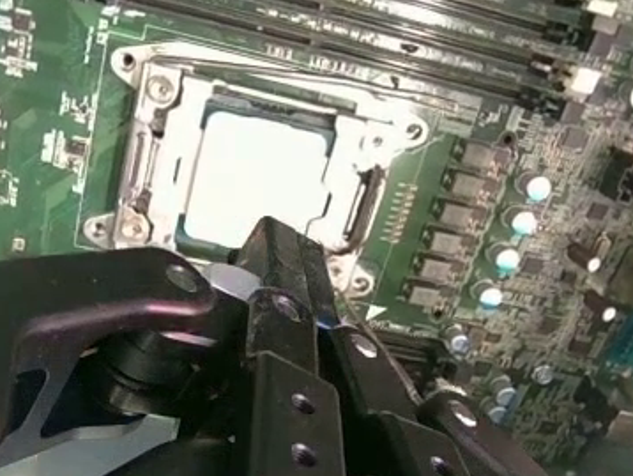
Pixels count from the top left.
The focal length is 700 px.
Operator: Tell which is farther away: the spot at pixel 550,289 or the spot at pixel 218,214.
Robot: Looks like the spot at pixel 550,289.
Operator: What is the distance between the cpu near 264,177 and the spot at pixel 550,289, measured point to point?
Robot: Approximately 11.8cm.
Operator: In terms of distance to the camera, which is greater: the spot at pixel 336,436 or the cpu near 264,177?
Robot: The cpu near 264,177, I'd say.
Operator: How far off is the spot at pixel 218,214 from the spot at pixel 85,117?
Robot: About 5.3cm apart.
Operator: From where this photo was taken, how far away is the spot at pixel 53,137?
Robot: Looks like 22.1cm.
Operator: How far back from the lens is the spot at pixel 7,154?
Robot: 22.1cm, roughly.
Operator: How far away does the spot at pixel 85,117 sit from the point where this was shot?
Robot: 22.1cm from the camera.
